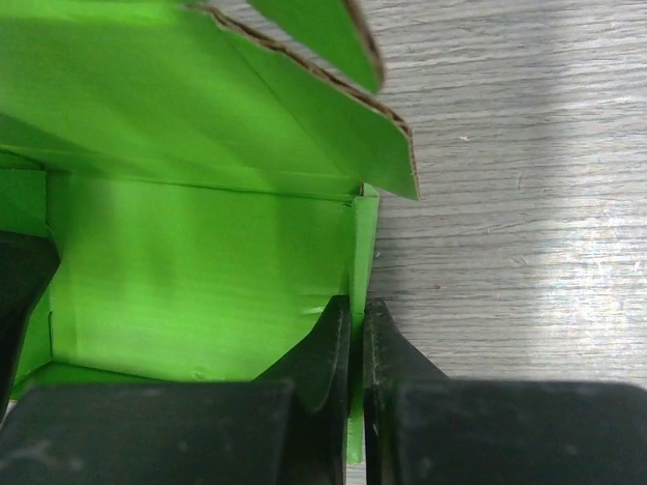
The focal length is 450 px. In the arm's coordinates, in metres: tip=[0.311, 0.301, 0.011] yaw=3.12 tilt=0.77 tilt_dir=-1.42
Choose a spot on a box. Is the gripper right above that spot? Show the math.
Box: at (191, 154)
Going straight down, the gripper lands at: (356, 308)
Error right in the picture: about -0.037 m
Error up in the picture: about 0.047 m
Picture right, in the arm's axes = (cos(yaw), sin(yaw)) = (cos(3.12), sin(3.12)) = (-1.000, 0.022)
Picture up, in the arm's axes = (-sin(yaw), cos(yaw)) = (-0.022, -1.000)
Move = error right * picture right + error up * picture up = -0.037 * (-1.000, 0.022) + 0.047 * (-0.022, -1.000) = (0.036, -0.048) m
Target = tip + move = (0.311, 0.301) + (0.036, -0.048) = (0.347, 0.253) m
Distance to move = sqrt(0.036^2 + (-0.048)^2) = 0.060 m
Lined up (within 0.02 m)? 0.060 >= 0.02, so no
